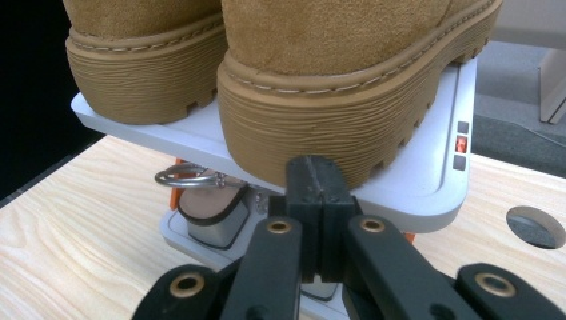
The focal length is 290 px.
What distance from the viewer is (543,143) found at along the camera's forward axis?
1.250 metres

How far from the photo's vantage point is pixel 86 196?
0.361m

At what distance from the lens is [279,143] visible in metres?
0.094

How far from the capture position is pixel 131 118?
0.162 meters

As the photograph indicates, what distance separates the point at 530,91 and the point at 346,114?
1.932m

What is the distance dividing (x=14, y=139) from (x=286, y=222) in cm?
134.5

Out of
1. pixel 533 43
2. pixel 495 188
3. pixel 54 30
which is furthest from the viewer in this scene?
pixel 533 43

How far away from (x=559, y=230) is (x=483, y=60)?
6.125 ft

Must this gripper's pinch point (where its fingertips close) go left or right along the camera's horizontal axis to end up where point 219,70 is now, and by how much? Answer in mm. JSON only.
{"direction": "left", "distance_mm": 33}

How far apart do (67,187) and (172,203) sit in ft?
0.552

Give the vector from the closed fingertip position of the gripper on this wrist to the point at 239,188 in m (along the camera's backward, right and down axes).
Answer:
(-0.166, -0.050, 0.021)

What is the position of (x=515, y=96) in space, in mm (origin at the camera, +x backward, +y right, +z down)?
(-1490, 1209, -328)

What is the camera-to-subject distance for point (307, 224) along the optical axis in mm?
75

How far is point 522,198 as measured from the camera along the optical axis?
12.52 inches

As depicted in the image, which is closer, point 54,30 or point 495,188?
point 495,188

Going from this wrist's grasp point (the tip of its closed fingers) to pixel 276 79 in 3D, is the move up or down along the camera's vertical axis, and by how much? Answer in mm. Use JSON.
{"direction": "up", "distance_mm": 36}

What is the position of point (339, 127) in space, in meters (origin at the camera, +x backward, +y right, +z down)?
(-0.106, 0.021, -0.012)

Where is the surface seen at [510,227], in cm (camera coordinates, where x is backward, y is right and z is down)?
(-29.8, 23.6, 7.0)

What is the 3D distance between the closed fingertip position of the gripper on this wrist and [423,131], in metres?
0.072

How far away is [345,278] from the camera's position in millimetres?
76

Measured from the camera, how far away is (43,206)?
356 millimetres

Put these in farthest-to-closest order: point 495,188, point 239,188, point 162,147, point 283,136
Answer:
point 495,188 > point 239,188 > point 162,147 > point 283,136

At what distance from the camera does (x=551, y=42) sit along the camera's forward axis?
1.154 meters

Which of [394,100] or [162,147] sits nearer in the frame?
[394,100]

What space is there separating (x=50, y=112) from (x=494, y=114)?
194.3 cm

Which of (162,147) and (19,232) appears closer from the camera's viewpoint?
(162,147)

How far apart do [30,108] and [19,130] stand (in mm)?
85
